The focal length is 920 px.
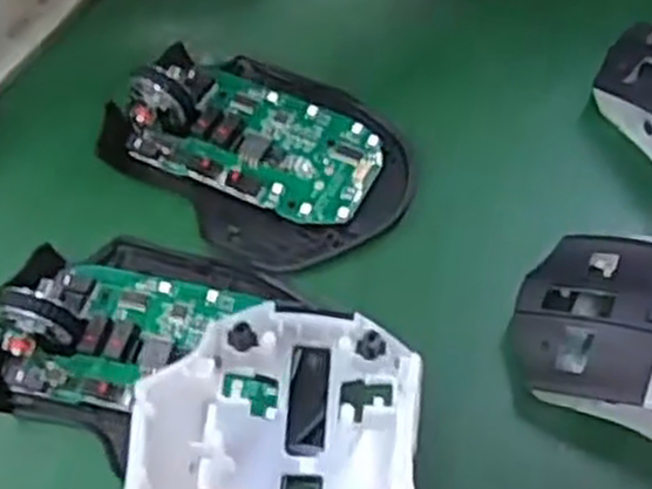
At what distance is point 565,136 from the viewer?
325 mm

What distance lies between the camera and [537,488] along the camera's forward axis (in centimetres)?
27.3

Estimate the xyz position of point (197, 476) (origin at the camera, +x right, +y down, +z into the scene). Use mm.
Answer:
(-29, 54, 221)

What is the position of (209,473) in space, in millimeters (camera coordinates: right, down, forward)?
(-27, 53, 223)

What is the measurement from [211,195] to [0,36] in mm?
134

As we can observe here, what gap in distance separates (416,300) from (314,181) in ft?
0.18

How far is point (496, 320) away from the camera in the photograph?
29.9 centimetres

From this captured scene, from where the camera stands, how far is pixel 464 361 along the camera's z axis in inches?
11.60

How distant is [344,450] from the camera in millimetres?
228

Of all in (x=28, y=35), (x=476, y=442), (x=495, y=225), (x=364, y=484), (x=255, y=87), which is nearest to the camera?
(x=364, y=484)

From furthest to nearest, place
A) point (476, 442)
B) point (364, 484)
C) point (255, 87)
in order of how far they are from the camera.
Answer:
point (255, 87), point (476, 442), point (364, 484)

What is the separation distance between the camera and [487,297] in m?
0.30

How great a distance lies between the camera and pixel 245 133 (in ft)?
1.10

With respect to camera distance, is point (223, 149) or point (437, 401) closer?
point (437, 401)

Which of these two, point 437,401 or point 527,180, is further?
point 527,180

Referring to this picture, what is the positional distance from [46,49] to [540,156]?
20.5 cm

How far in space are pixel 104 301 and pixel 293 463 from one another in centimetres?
11.2

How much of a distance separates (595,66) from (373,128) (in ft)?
0.28

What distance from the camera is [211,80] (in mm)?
345

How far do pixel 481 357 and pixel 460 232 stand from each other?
0.145ft

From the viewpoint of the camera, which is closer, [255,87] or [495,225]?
[495,225]

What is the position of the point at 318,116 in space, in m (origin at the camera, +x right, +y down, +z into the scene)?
(-0.003, -0.047, 0.334)

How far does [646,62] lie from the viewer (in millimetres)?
309
